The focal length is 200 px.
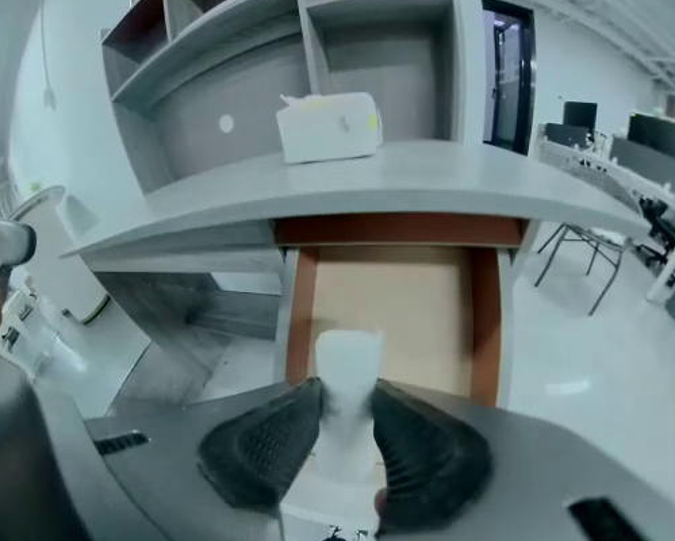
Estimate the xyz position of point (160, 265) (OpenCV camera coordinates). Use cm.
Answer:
(-24.7, -1.0, 23.6)

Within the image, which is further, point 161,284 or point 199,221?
point 161,284

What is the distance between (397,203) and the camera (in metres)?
0.092

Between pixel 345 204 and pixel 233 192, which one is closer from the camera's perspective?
pixel 345 204

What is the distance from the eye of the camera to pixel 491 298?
15.0cm

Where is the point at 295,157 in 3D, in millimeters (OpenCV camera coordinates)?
(-41, -109, 184)

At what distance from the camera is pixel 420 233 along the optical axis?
0.478ft

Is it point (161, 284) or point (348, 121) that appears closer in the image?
point (348, 121)

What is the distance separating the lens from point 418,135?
40.5 centimetres

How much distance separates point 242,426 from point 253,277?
2.163 ft

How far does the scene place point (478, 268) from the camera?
0.597 feet

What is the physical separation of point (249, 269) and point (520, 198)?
0.222m

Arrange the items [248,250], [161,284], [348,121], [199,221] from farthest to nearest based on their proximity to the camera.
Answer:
1. [161,284]
2. [248,250]
3. [348,121]
4. [199,221]

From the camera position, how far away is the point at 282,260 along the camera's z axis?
0.608 ft

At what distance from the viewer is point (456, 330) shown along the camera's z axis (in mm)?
185

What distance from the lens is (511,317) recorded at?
0.128m

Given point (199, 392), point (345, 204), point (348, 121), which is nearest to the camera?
point (345, 204)

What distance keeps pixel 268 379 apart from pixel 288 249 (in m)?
0.716

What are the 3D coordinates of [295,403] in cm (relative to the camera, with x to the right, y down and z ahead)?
(-2.0, 6.1, 8.3)

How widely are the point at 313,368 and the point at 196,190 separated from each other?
0.800 ft

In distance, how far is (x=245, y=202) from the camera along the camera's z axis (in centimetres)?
10.8

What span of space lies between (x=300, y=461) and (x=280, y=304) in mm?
117

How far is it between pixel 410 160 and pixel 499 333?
0.506 feet
